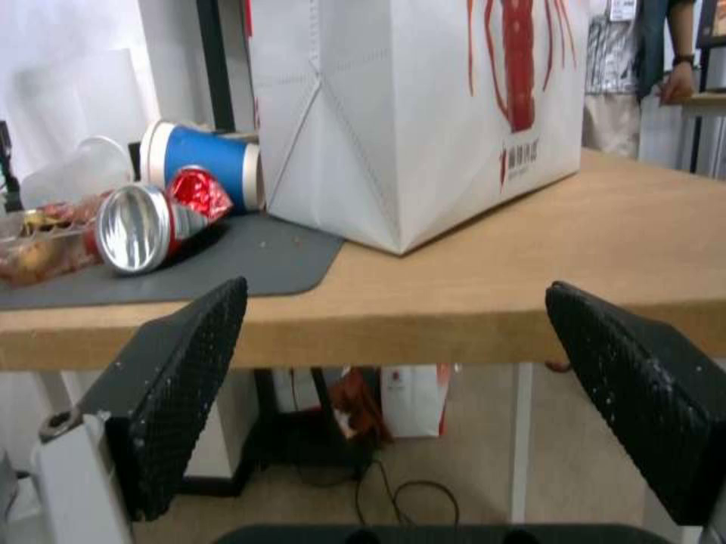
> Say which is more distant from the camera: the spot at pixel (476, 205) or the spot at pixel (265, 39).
It would be the spot at pixel (265, 39).
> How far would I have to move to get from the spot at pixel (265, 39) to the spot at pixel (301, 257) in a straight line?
Estimated: 6.5 in.
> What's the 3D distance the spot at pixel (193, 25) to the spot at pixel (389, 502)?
I'd say 43.8 in.
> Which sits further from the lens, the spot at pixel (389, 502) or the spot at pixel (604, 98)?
The spot at pixel (604, 98) is further.
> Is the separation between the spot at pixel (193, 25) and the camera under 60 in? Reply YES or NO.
YES
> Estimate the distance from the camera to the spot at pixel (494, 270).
I'd say 7.8 in.
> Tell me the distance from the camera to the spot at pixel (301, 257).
Somewhere near 10.1 in.
